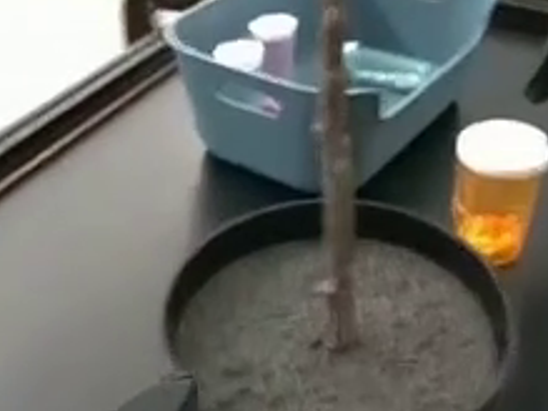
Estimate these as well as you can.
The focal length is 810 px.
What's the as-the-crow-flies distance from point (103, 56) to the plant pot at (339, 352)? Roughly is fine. Roughly 213 centimeters.
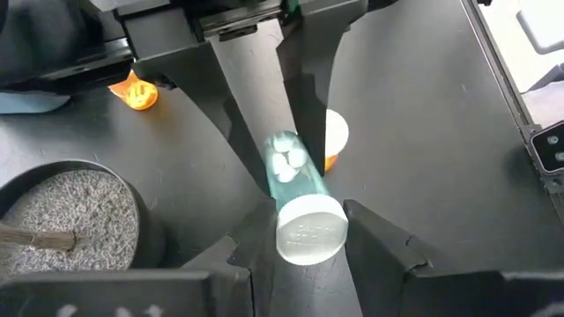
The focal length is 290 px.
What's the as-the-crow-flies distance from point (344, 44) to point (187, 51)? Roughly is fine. Roughly 31 centimeters.
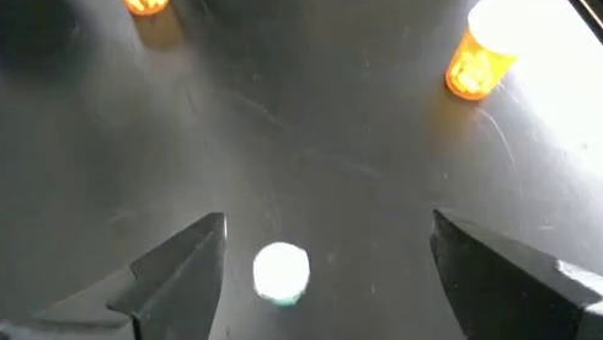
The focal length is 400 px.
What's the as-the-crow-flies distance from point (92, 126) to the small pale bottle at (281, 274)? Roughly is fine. Roughly 20 centimeters.
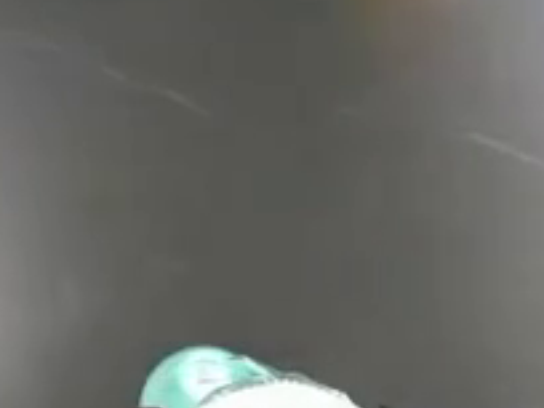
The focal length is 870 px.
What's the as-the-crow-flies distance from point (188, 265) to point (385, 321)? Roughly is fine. Roughly 6 centimeters.
